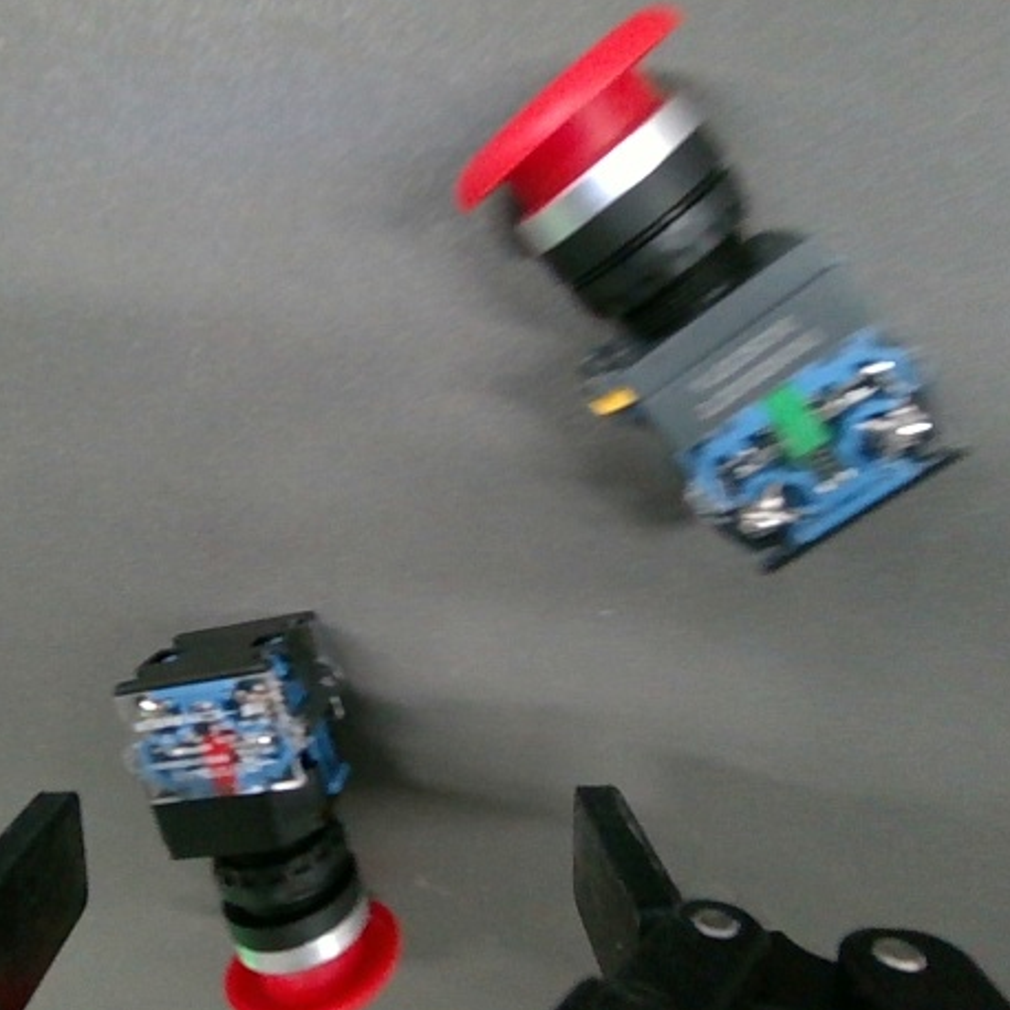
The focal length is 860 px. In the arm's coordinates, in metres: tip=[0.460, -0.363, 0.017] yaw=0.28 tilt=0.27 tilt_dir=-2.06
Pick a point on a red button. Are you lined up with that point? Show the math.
Red button: pixel (252, 823)
Spot straight below the gripper: (342, 821)
Gap right in the image ~ -0.014 m
Gap up in the image ~ 0.005 m
Image right, in the arm's axes = (cos(yaw), sin(yaw)) = (cos(0.28), sin(0.28)) = (0.961, 0.276)
Image up, in the arm's axes = (-sin(yaw), cos(yaw)) = (-0.276, 0.961)
Move = gap right * image right + gap up * image up = -0.014 * (0.961, 0.276) + 0.005 * (-0.276, 0.961) = (-0.015, 0.001) m
Goal = tip + move = (0.460, -0.363) + (-0.015, 0.001) = (0.445, -0.362) m
Length of the move = sqrt((-0.015)**2 + 0.001**2) = 0.015 m
Lined up (within 0.02 m)? 0.015 < 0.02, so yes
